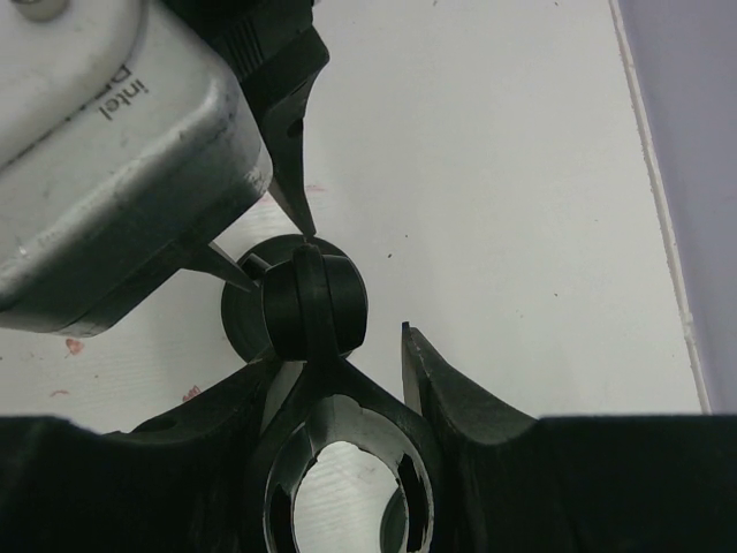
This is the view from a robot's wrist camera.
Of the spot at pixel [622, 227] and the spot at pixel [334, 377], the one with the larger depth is the spot at pixel [622, 227].
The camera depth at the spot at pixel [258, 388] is 9.4 cm.
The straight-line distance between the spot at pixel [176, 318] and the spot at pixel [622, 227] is 42.4 cm.
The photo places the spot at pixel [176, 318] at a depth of 34.9 cm.
